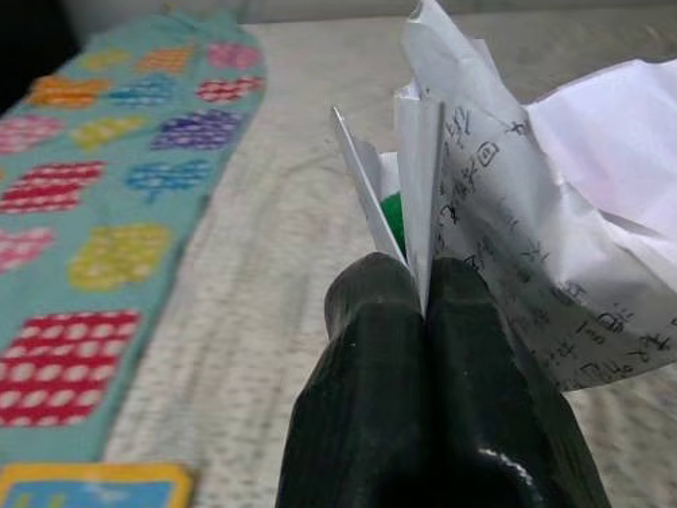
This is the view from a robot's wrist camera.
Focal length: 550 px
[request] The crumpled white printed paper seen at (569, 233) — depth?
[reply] About 3.5 inches from the camera.
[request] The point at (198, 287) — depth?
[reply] About 25.1 inches from the camera.
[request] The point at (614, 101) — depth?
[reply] About 4.2 inches from the camera.
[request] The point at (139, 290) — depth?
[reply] About 25.2 inches from the camera.
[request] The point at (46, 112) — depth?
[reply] About 40.7 inches from the camera.
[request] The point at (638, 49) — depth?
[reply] About 41.6 inches from the camera.
